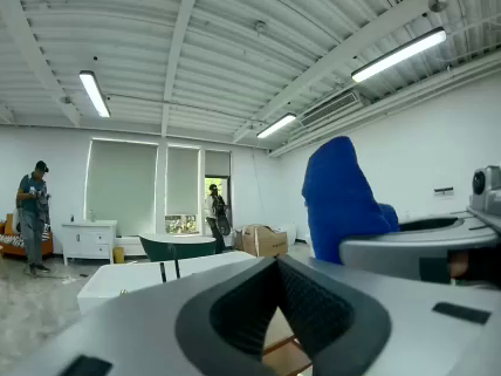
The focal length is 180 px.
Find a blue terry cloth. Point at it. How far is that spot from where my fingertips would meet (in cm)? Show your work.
Where the fingertips would meet: pixel (288, 251), depth ≈ 11.0 cm
Blue terry cloth: pixel (342, 207), depth ≈ 12.8 cm
Ahead = object depth − fingertip depth = 12.8 − 11.0 = 1.8 cm
Right of the fingertips ≈ 4.2 cm
Down from the fingertips ≈ -2.4 cm
Total distance = √(ahead² + right² + down²) = √(1.8² + 4.2² + (-2.4)²) = 5.2 cm
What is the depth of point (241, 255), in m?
1.79
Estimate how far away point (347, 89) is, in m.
2.84
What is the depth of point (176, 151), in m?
3.99
